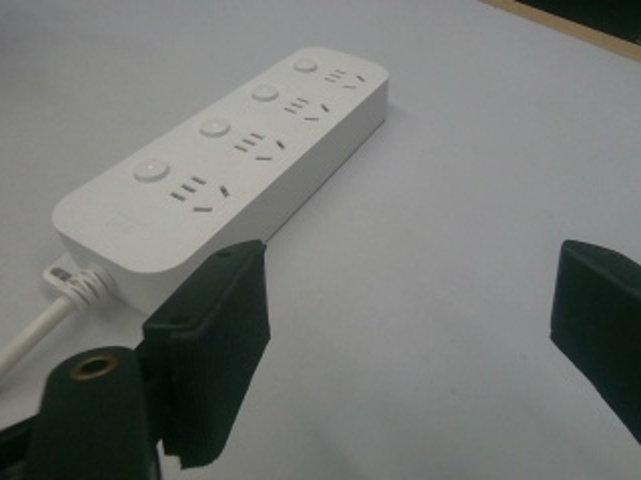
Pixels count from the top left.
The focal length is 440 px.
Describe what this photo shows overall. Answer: A power strip with a row of sockets and round buttons lies on a pale, plain surface, with its cord running off to the left. The dark jaws of a gripper reach in from the lower left and the right side. Nothing is held between the jaws.
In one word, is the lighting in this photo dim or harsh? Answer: Dim
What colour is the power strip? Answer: The power strip is white.
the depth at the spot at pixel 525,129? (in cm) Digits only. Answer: 29.5
